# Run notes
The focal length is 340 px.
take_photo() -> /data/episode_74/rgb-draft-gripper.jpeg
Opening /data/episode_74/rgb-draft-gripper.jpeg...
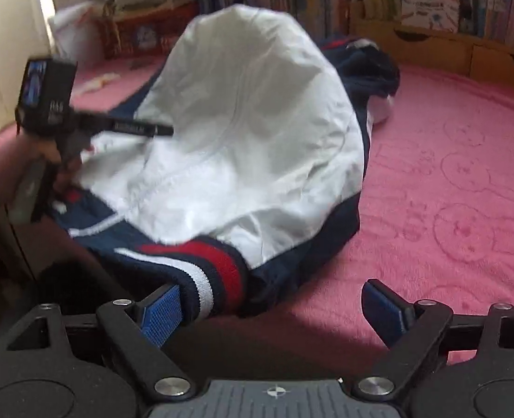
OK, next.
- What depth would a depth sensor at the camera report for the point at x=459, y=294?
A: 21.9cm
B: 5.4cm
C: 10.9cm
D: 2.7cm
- A
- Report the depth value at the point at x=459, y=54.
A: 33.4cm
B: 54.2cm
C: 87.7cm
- B
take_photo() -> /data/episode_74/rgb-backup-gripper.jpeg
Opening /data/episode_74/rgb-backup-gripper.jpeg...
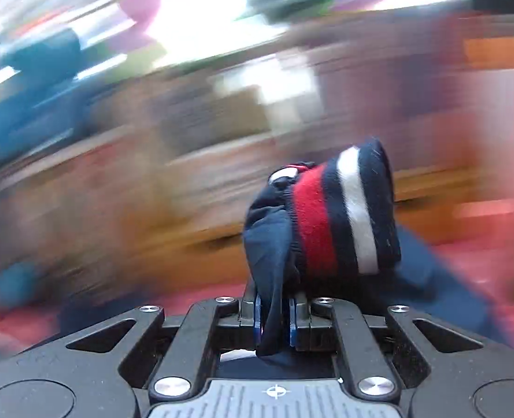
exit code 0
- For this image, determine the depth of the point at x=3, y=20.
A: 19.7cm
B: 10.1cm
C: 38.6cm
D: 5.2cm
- C
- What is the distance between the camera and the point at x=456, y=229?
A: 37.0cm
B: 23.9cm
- A
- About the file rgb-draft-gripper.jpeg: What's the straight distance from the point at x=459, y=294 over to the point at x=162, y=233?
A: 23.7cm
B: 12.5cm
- A
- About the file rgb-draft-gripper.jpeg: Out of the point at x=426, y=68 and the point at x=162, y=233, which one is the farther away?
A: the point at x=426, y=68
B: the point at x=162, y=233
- A
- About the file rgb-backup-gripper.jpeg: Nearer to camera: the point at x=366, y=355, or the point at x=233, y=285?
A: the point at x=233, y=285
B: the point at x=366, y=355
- B
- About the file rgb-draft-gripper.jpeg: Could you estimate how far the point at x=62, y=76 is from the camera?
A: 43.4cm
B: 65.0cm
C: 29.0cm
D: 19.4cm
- C
